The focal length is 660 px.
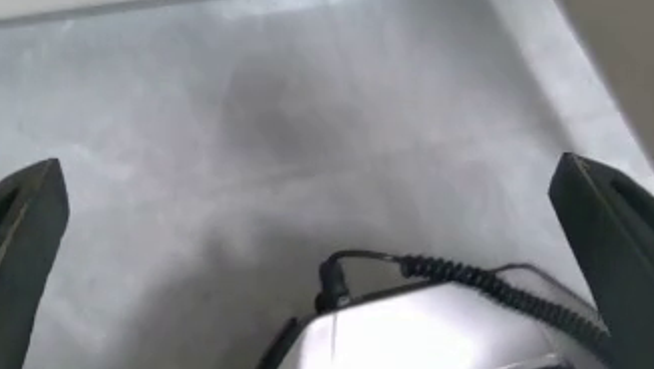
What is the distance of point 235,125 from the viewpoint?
871 millimetres

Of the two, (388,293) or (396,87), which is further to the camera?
(396,87)

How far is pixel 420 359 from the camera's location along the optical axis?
59.5 centimetres

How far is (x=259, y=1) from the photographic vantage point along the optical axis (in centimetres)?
89.9

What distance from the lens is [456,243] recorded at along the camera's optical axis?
0.93 m

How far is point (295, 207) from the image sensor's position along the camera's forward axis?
34.24 inches

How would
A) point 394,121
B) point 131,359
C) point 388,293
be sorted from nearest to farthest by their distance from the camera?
1. point 388,293
2. point 131,359
3. point 394,121

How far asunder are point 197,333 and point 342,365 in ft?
0.92

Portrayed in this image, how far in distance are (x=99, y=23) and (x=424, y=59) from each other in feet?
1.50

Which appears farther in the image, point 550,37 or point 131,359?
point 550,37

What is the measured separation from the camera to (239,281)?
826 millimetres

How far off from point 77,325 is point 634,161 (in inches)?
32.83

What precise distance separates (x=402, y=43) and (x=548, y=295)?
458 mm

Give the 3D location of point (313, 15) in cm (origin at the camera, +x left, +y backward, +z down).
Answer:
(2.0, -92.2, -23.4)

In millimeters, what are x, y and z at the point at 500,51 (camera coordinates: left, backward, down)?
(-256, -1015, -198)

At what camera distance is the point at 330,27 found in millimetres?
930

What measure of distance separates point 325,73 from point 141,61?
9.94 inches

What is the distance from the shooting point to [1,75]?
782 millimetres

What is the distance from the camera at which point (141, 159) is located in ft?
2.71

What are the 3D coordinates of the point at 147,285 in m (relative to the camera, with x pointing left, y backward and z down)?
(0.224, -0.793, 0.126)

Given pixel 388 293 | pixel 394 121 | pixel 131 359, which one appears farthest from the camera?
pixel 394 121

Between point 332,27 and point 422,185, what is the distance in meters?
0.26

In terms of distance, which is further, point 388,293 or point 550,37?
point 550,37
